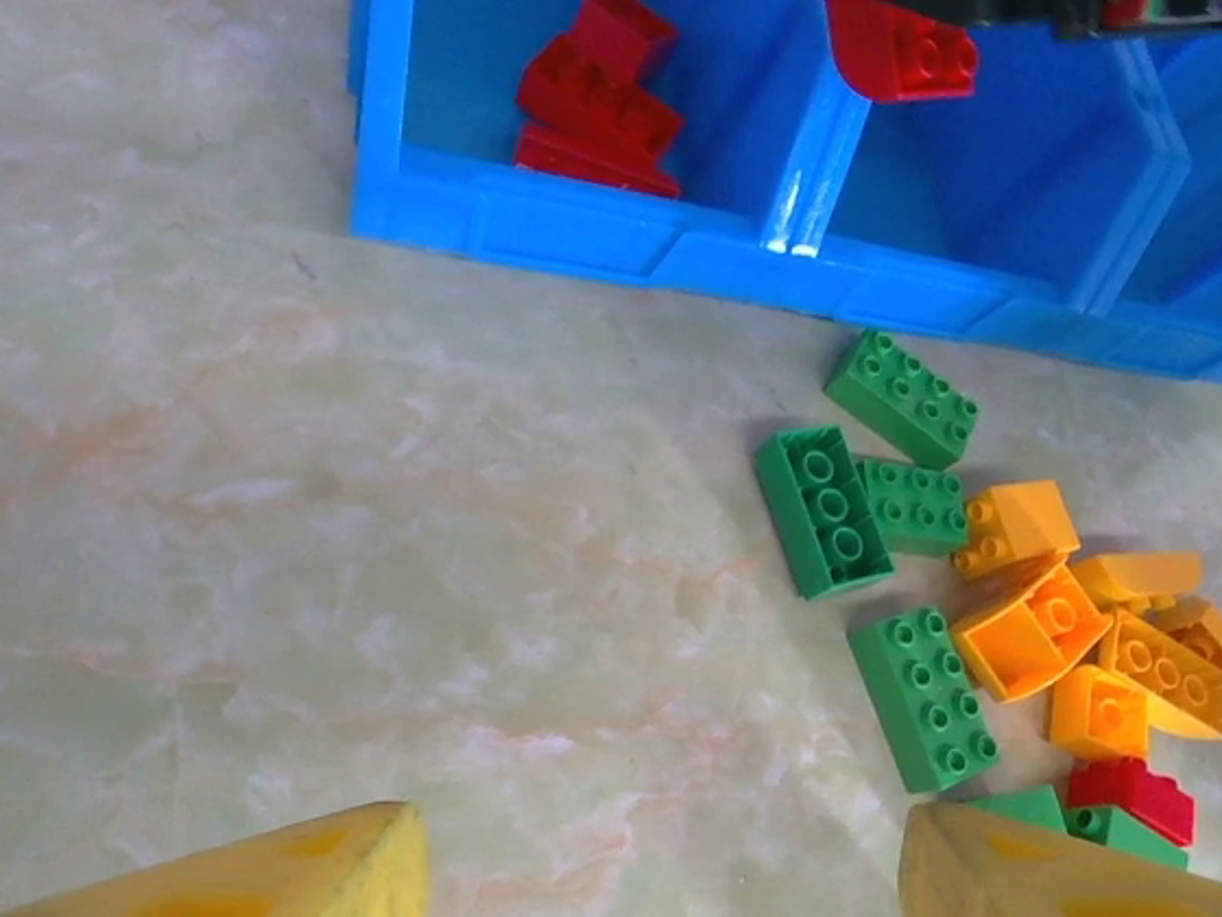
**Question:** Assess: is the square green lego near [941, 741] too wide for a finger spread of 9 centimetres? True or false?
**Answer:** false

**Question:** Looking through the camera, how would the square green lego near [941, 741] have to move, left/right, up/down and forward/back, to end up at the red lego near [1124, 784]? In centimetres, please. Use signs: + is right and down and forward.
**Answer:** +7.6, +2.1, +1.5

